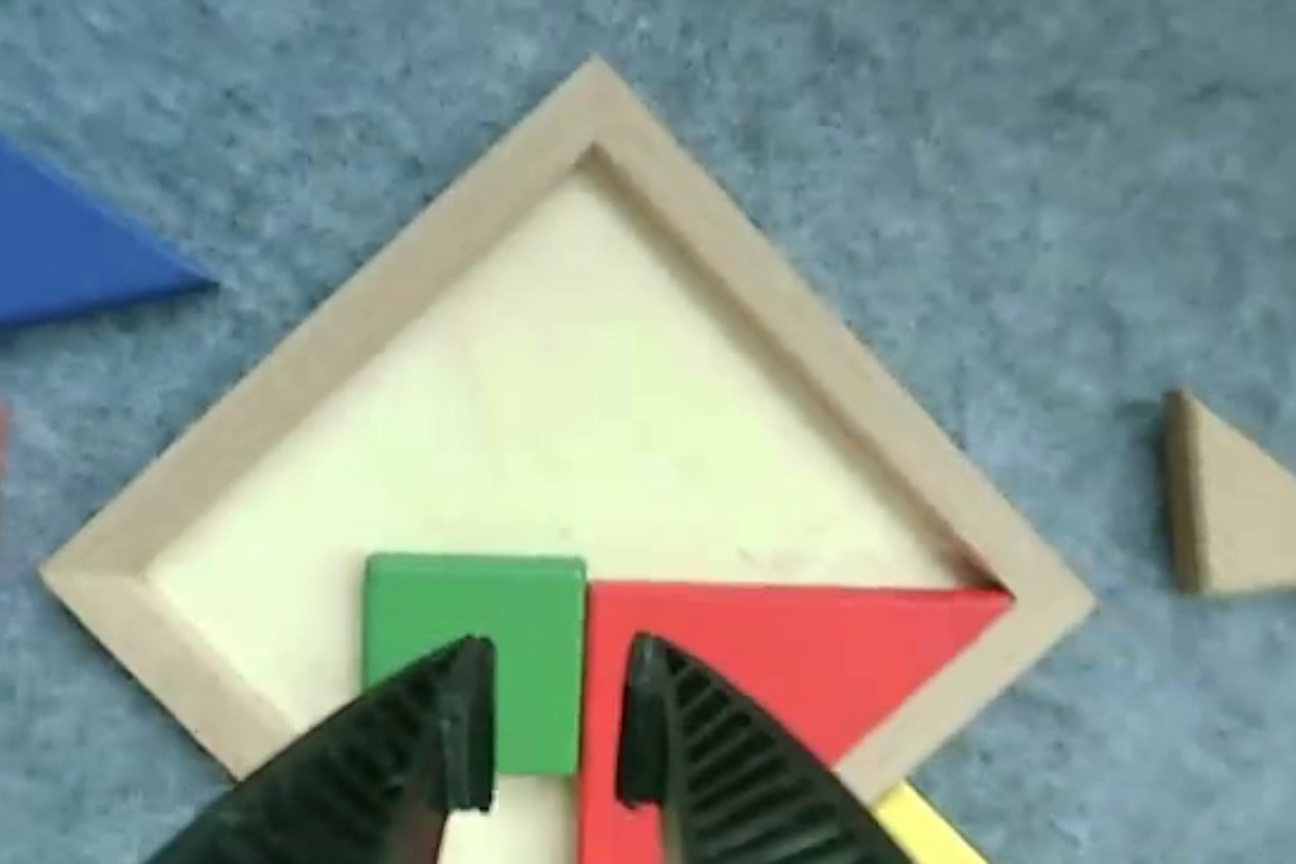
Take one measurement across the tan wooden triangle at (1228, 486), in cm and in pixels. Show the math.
Actual size ≈ 2.7 cm
Edge pixels: (1228, 423), (1228, 594)
Apparent size = 594 - 423 = 171 px
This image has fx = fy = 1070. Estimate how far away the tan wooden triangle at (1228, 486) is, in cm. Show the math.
Depth = focal length · actual size / apparent size = 1070 · 2.7 / 171 = 16.9 cm
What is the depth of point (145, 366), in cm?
17.7
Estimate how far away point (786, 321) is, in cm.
17.2
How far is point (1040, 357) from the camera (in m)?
0.180
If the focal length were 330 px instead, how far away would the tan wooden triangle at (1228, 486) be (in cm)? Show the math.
Depth = focal length · actual size / apparent size = 330 · 2.7 / 171 = 5.2 cm
